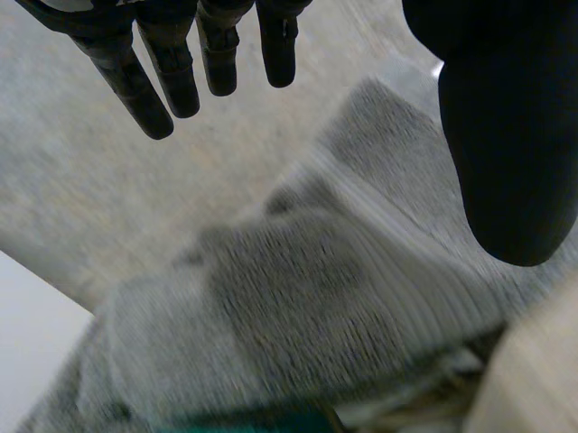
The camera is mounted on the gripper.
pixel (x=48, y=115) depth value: 42.0 centimetres
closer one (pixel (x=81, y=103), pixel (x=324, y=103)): pixel (x=81, y=103)
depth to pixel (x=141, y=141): 46.3 centimetres
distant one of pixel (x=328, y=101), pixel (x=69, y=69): pixel (x=328, y=101)
